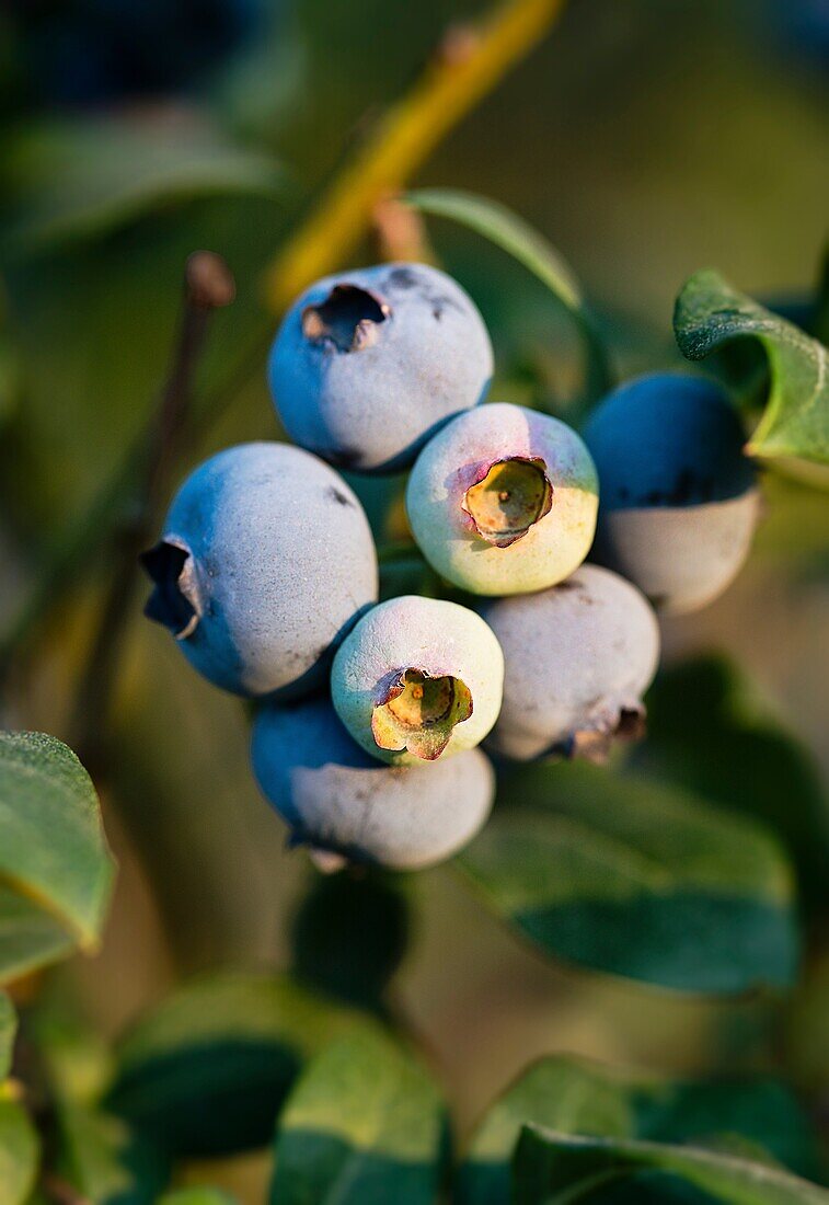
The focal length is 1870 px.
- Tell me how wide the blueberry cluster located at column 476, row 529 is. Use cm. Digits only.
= 3.4
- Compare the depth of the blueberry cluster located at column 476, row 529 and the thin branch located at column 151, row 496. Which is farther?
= thin branch
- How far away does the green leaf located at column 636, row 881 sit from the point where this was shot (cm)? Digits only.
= 14.3
